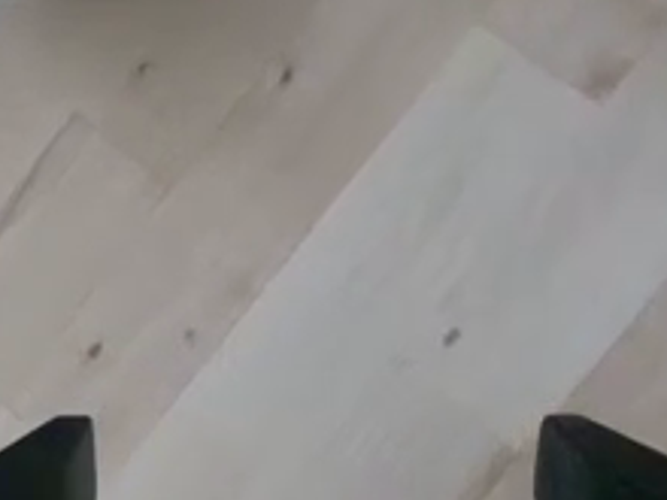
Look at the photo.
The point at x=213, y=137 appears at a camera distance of 32.8 cm.
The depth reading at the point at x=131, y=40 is 33.9 cm.
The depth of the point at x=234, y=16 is 33.4 cm.
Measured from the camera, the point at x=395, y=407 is 30.3 cm away.
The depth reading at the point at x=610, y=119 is 30.8 cm.
